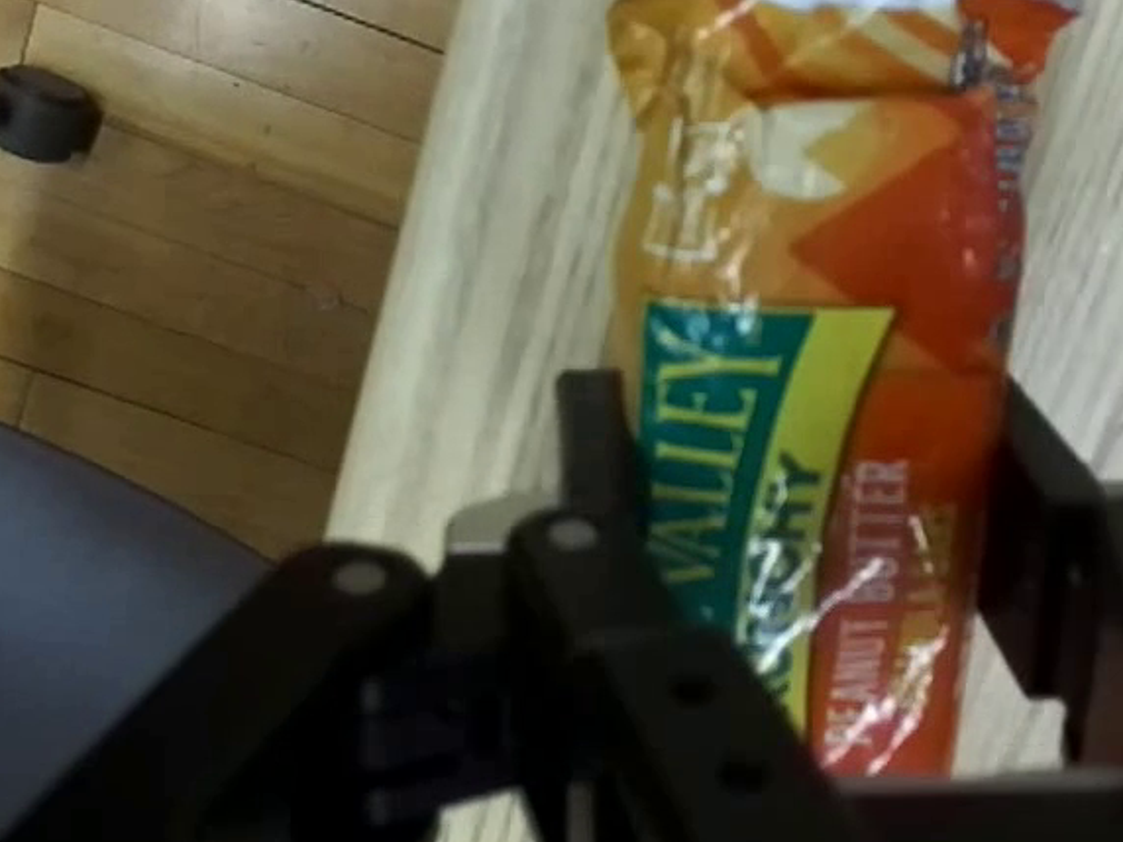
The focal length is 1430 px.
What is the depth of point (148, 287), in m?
0.937
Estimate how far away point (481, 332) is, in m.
0.183
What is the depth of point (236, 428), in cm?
96.7
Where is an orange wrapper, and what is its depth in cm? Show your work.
Position in the image: (829, 89)
Edges: (617, 317), (1004, 381)
Size in the image = sqrt((1004 - 617)^2 + (381 - 317)^2) = 392 px
True size: about 4.0 cm
Depth = focal length * true size / size in the image = 1430 * 4.0 / 392 = 14.6 cm
